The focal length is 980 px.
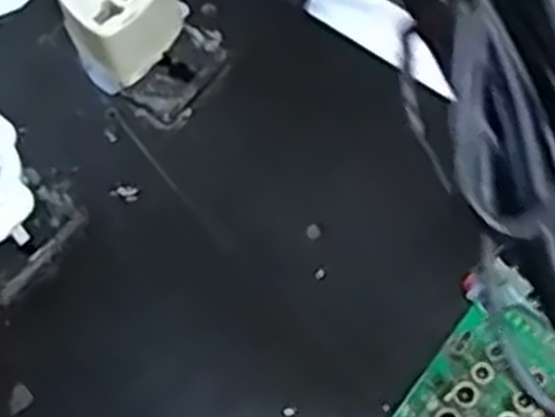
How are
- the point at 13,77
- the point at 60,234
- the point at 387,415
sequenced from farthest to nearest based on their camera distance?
the point at 13,77
the point at 60,234
the point at 387,415

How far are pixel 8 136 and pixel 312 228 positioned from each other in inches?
4.23

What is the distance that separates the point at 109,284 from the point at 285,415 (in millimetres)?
79

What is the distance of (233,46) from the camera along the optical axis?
385mm

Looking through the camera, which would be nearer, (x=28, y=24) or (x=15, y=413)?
(x=15, y=413)

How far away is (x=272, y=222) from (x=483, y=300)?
7.9 cm

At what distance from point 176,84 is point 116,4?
3.8 centimetres

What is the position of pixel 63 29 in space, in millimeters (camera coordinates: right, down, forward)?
(-82, -68, 385)

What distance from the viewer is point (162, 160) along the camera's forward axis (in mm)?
366

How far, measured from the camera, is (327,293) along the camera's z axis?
339 millimetres

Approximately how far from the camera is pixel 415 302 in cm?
33.1

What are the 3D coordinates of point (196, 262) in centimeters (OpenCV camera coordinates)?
(-2.8, 1.9, 34.6)

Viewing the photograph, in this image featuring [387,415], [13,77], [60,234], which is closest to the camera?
[387,415]

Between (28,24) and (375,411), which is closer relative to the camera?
(375,411)

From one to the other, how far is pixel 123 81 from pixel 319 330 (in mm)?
123

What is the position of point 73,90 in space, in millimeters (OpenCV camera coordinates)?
(-77, -44, 379)

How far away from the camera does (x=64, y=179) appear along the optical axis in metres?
0.363

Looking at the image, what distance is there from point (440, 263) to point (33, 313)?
14.3 centimetres

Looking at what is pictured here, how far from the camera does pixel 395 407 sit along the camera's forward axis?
12.51 inches

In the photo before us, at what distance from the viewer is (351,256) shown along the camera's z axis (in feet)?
1.124

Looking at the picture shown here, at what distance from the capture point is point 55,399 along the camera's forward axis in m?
0.330

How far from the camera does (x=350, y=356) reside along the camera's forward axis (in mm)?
328
